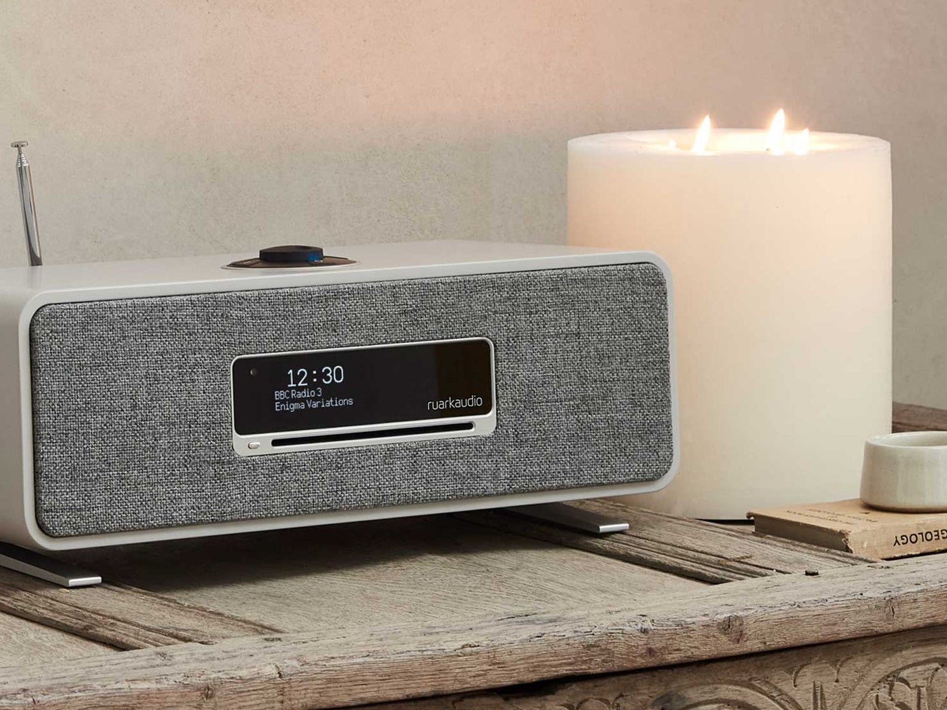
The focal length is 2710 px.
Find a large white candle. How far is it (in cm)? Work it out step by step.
Position in the image: (758, 299)
Endpoints: (702, 125), (817, 500)
Size in the image = √((817 - 702)² + (500 - 125)²) = 392 px
True size ≈ 24.2 cm
Distance = focal length · true size / size in the image = 2710 · 24.2 / 392 = 167.3 cm
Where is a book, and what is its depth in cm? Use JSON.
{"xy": [905, 528], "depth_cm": 154.9}
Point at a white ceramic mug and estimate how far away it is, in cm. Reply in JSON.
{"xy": [944, 466], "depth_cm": 158.3}
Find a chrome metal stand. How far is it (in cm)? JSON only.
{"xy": [11, 557], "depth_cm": 154.5}
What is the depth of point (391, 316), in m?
1.529
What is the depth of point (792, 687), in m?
1.455
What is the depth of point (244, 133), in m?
1.976
